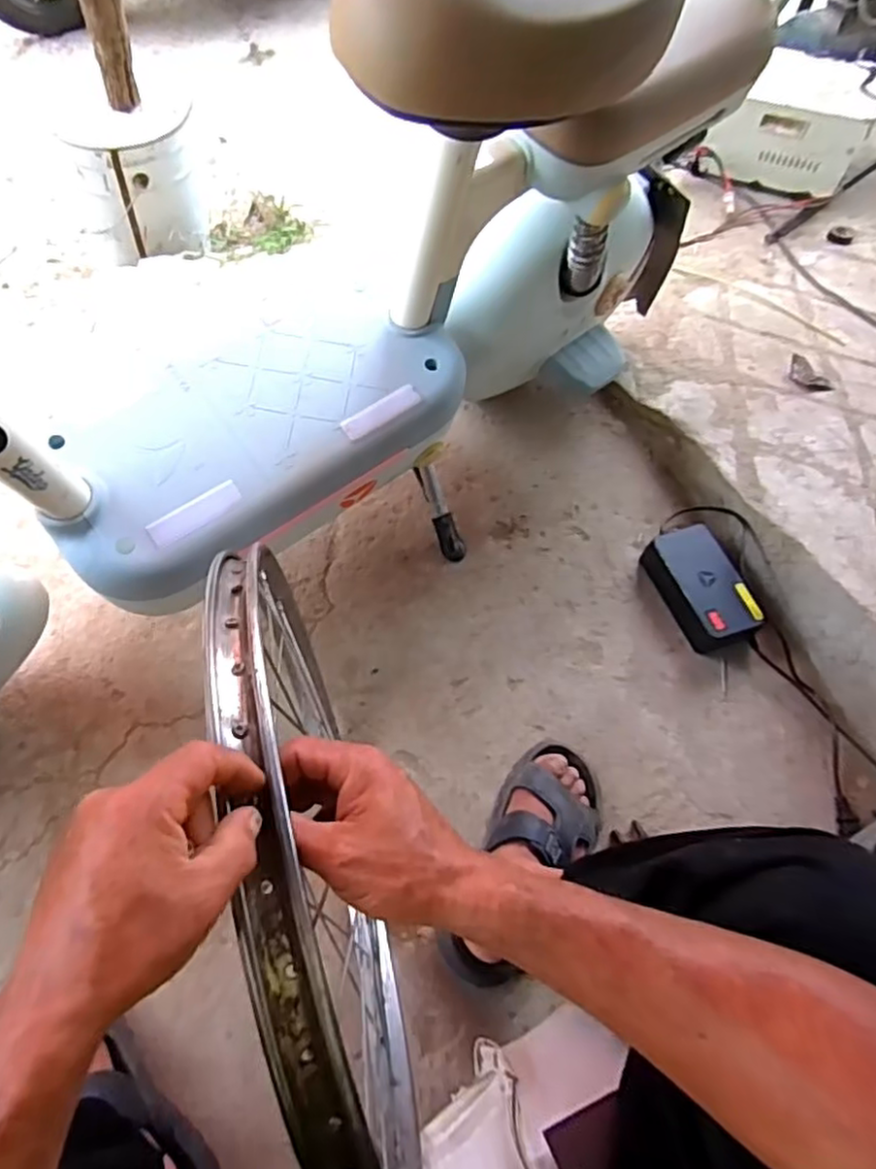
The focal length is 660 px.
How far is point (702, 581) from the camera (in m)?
0.896
